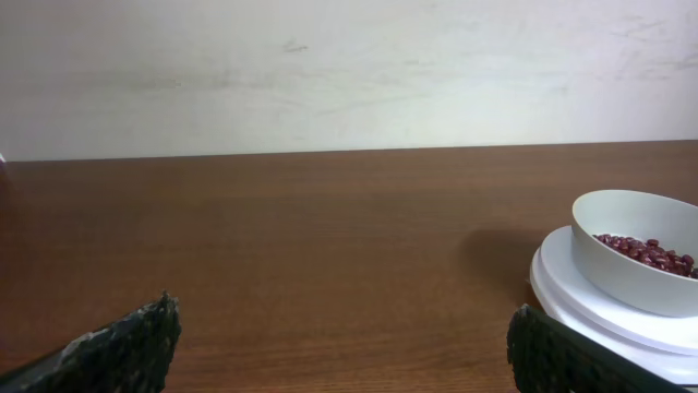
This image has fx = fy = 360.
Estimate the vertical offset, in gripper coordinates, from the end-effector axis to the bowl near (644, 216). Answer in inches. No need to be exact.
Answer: 3 in down
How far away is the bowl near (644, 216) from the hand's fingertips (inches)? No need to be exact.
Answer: ~14 in
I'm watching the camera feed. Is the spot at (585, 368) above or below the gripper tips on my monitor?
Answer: below
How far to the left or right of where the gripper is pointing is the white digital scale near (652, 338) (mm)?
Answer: 213 mm to the right
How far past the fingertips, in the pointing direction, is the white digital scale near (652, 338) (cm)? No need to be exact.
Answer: ~11 cm
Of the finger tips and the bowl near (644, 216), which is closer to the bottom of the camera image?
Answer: the finger tips
